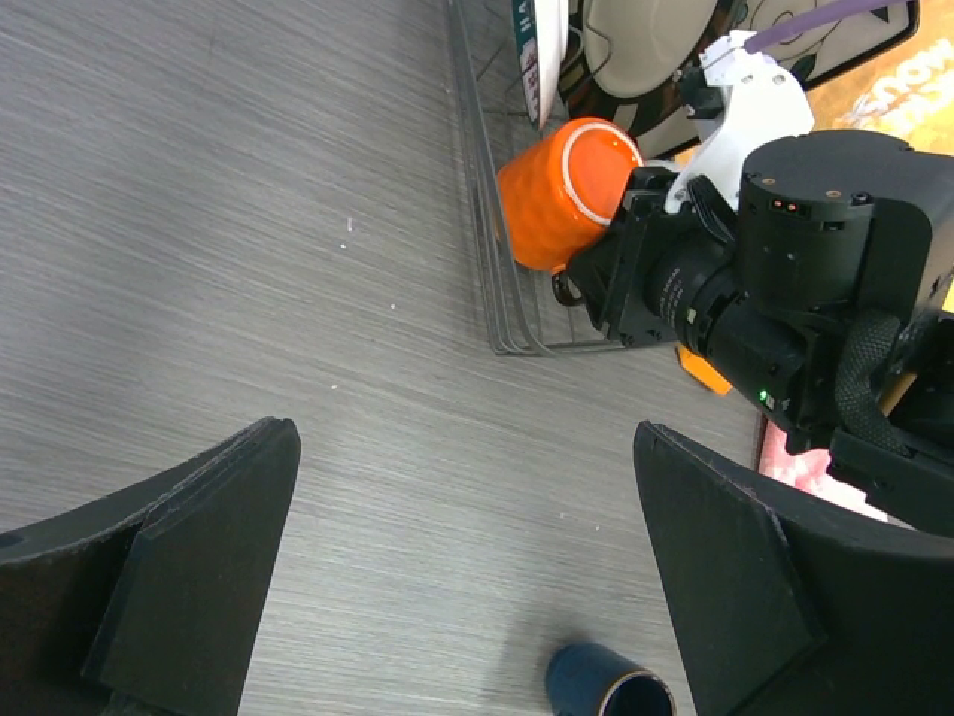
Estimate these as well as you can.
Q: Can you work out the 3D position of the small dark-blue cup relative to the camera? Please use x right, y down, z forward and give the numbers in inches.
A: (3.0, 8.5, 15.4)
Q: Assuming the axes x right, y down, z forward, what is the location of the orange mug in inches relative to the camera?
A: (2.1, -4.3, 14.6)
